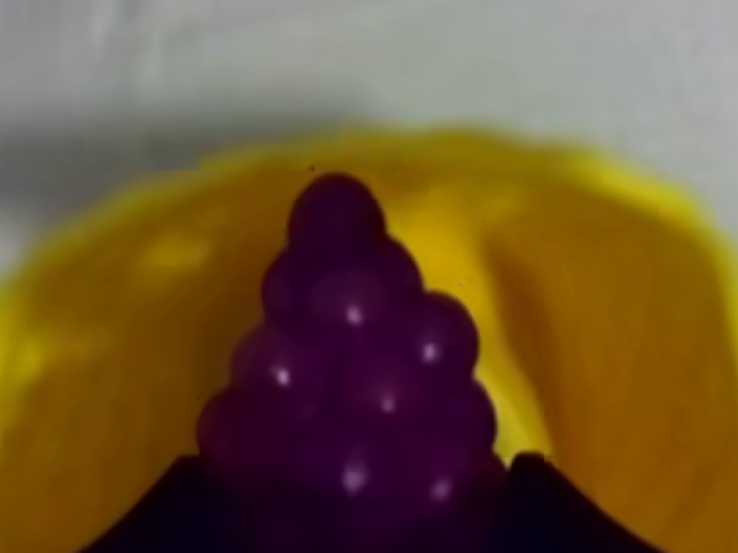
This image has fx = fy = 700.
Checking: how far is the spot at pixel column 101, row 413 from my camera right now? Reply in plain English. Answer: From where the picture was taken, the spot at pixel column 101, row 413 is about 7.7 in away.
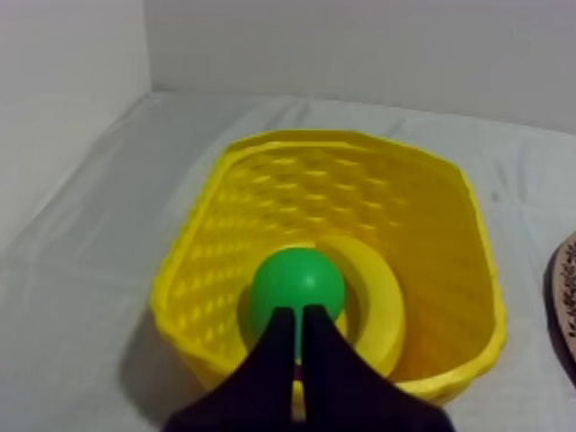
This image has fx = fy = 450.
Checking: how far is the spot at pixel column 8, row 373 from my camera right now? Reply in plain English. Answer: From where the picture was taken, the spot at pixel column 8, row 373 is about 11.7 in away.
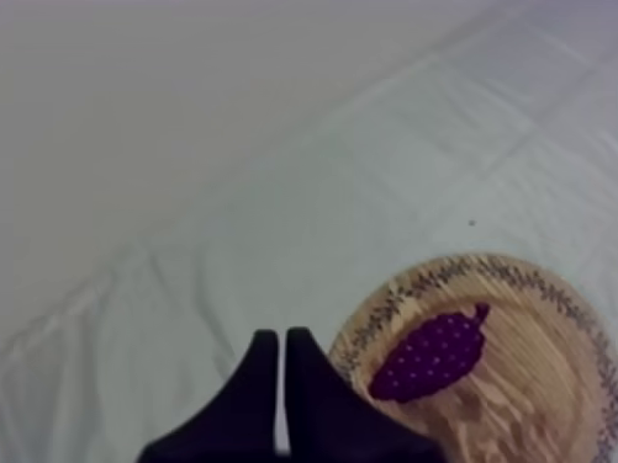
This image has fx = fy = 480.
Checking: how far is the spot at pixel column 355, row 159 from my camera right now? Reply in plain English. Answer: From where the picture was taken, the spot at pixel column 355, row 159 is about 24.3 in away.
